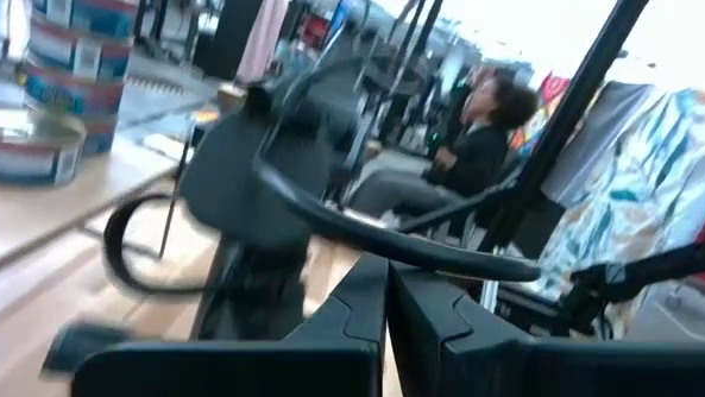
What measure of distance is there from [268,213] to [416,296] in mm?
120

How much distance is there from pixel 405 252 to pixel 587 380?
0.180 feet

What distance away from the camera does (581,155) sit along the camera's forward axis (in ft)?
10.881

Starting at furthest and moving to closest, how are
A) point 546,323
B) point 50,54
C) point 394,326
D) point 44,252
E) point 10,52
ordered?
1. point 10,52
2. point 546,323
3. point 44,252
4. point 50,54
5. point 394,326

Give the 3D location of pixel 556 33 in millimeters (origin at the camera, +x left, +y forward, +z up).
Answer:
(-2249, 4194, 1813)

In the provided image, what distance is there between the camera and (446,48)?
457.6 cm

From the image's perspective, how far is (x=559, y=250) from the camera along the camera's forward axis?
3.097 metres

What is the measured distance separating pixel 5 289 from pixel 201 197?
1.279 ft

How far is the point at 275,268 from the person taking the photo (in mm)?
220

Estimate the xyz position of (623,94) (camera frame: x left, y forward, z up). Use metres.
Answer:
(-2.214, 3.109, 0.850)

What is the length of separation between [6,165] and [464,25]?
15.979ft

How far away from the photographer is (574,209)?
3105 mm

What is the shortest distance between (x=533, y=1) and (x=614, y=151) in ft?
7.210

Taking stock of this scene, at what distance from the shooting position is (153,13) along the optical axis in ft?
16.909

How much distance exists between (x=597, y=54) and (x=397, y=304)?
2.315 ft

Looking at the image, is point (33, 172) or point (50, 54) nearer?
point (33, 172)

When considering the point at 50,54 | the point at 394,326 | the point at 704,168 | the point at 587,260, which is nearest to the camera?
the point at 394,326

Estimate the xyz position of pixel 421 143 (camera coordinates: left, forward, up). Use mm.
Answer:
(-381, 2135, 306)

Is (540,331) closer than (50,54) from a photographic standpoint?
No

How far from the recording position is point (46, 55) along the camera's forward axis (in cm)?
36.0

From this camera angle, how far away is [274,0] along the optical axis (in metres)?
4.540

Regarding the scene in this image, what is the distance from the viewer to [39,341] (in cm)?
36.4

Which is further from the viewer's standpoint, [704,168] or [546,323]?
[704,168]
